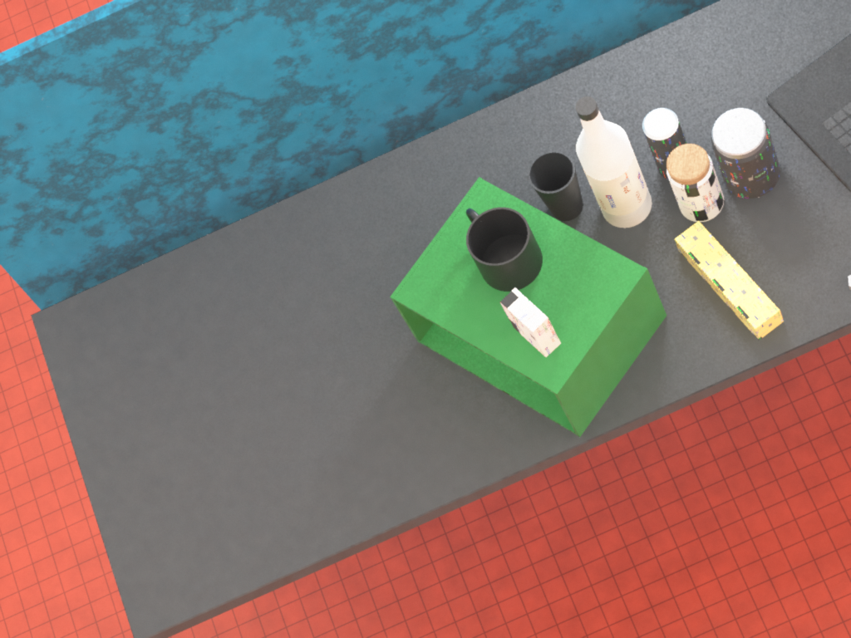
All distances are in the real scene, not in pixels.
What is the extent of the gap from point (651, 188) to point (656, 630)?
39.79 inches

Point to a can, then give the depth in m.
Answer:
(662, 135), 3.847 m

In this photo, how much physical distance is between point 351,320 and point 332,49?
0.407m

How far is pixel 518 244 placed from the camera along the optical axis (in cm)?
380.3

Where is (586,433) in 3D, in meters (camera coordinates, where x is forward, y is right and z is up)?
(3.826, 0.231, -0.164)

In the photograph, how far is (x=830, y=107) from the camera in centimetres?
393.6

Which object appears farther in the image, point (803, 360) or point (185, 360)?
point (803, 360)

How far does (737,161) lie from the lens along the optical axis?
3.817 meters

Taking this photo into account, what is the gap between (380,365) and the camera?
155.85 inches

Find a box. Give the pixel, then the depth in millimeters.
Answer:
(530, 322), 3651 millimeters

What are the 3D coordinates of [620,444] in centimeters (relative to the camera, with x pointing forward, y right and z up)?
(482.3, 35.3, -22.8)

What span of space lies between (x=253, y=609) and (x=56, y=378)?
92.8 cm

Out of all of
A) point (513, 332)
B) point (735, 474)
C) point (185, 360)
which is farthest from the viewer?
point (735, 474)

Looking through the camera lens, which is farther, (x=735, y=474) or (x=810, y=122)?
(x=735, y=474)

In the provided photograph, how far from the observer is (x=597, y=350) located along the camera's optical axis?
3731mm

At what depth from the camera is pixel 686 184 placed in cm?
381.8

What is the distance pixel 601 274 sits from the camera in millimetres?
3753

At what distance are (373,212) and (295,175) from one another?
0.678 feet

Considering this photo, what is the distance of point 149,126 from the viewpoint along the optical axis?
13.077 feet
